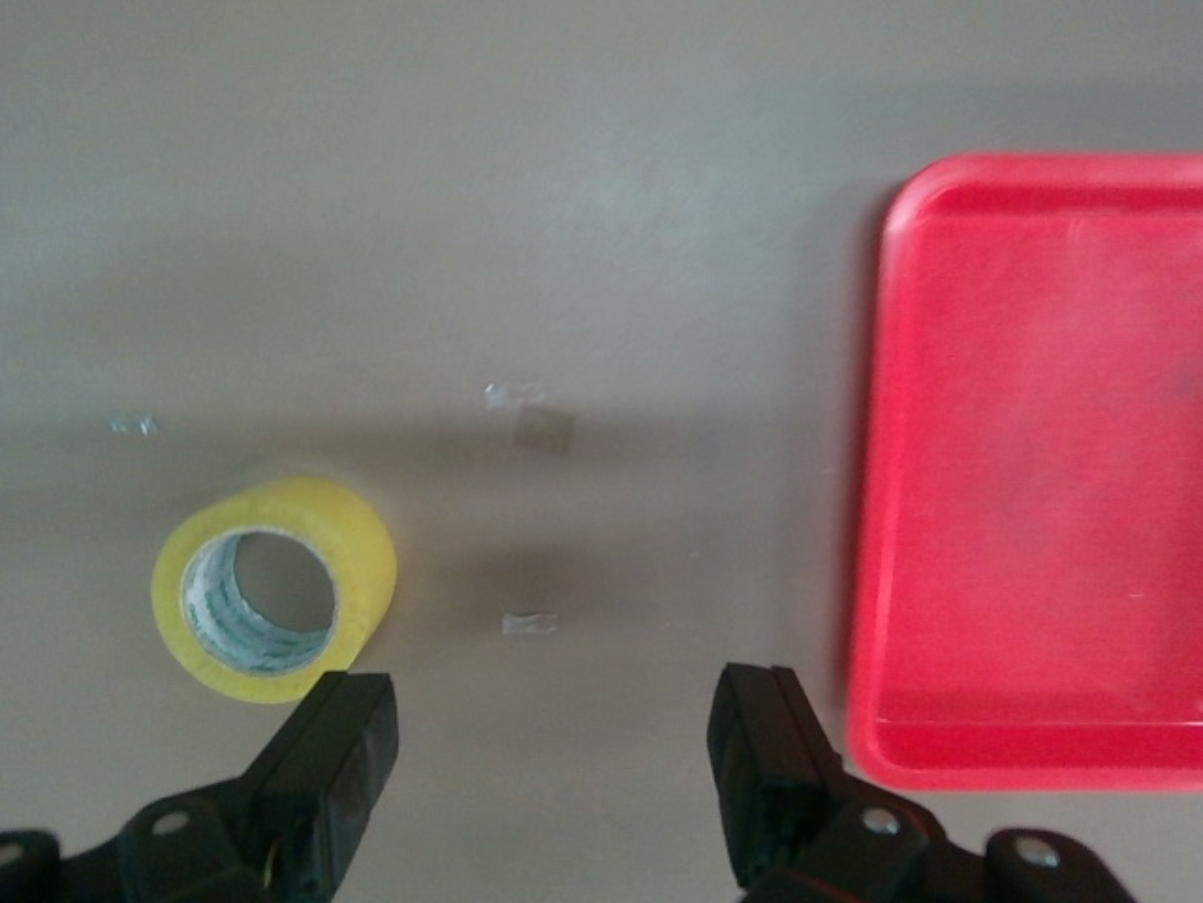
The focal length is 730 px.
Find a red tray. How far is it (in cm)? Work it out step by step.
Position in the image: (903, 473)
Edges: (1024, 155), (1024, 789)
Size in the image = 789 - 155 = 634 px
Actual size ~ 33.3 cm
Depth = focal length * actual size / size in the image = 730 * 33.3 / 634 = 38.3 cm
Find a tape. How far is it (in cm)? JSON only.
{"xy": [273, 587], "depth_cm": 40.7}
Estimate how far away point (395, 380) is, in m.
0.384
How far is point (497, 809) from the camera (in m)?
0.434
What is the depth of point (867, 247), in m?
0.368
